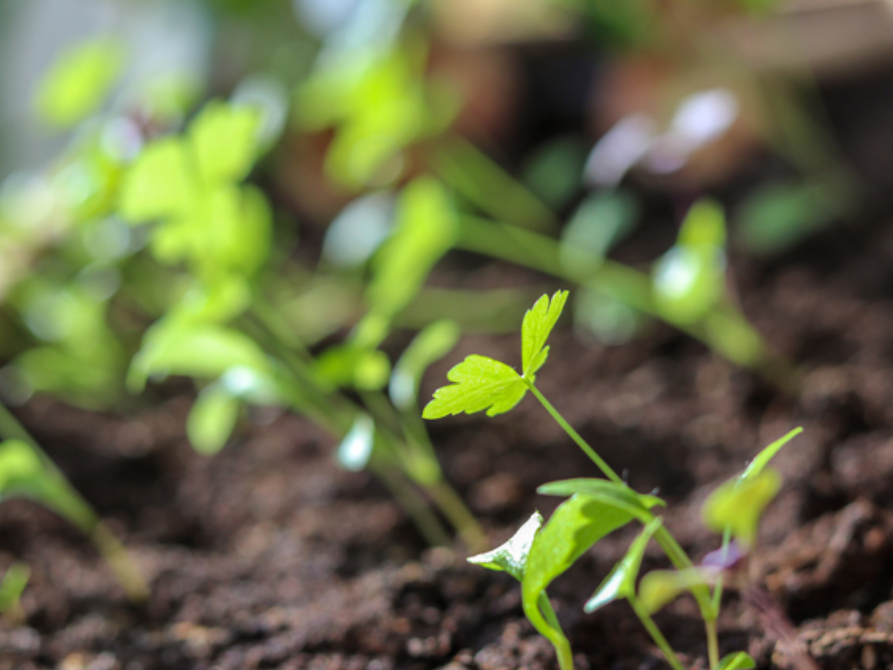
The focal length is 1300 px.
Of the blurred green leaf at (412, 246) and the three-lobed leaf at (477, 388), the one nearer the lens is the three-lobed leaf.
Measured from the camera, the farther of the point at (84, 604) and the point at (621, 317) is the point at (621, 317).
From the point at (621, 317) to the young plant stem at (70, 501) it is 11 cm.
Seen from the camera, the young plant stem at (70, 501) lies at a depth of 19 cm.
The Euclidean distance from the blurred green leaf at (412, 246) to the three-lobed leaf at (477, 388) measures 7 cm.
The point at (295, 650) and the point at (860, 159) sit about 17 cm from each other.
